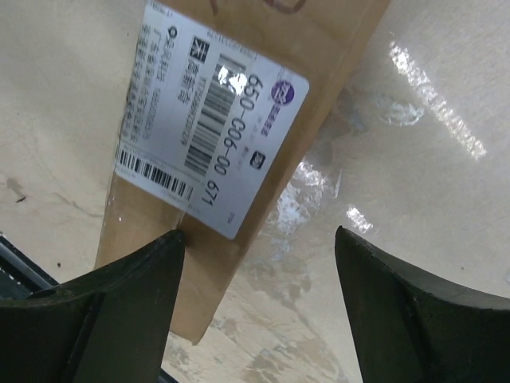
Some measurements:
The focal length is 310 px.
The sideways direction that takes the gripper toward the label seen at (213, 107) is left.
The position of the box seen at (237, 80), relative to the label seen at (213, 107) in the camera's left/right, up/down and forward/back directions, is 0.010 metres to the right, 0.008 metres up and 0.007 metres back.
